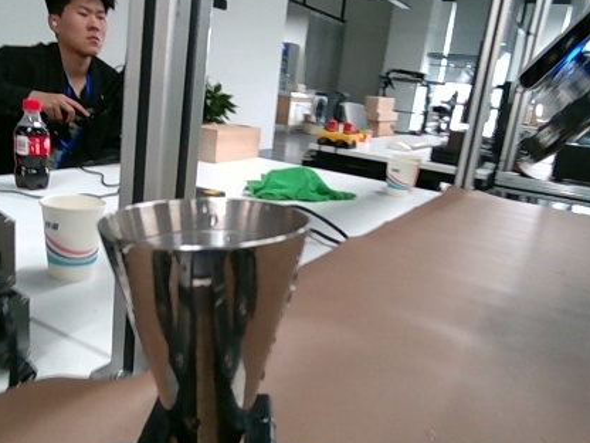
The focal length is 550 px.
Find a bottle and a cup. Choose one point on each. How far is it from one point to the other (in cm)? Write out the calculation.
Bottle: at (30, 137), depth ≈ 96.4 cm
Cup: at (70, 215), depth ≈ 56.9 cm
Difference in the image plane ≈ 25.0 cm
Depth difference = 96.4 - 56.9 = 39.5 cm
Straight-line distance = √(difference in the image plane² + depth difference²) = √(25.0² + 39.5²) = 46.7 cm
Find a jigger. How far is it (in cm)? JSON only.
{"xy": [203, 266], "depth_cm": 10.2}
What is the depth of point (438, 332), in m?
0.55
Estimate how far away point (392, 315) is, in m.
0.58
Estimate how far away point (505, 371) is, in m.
0.48
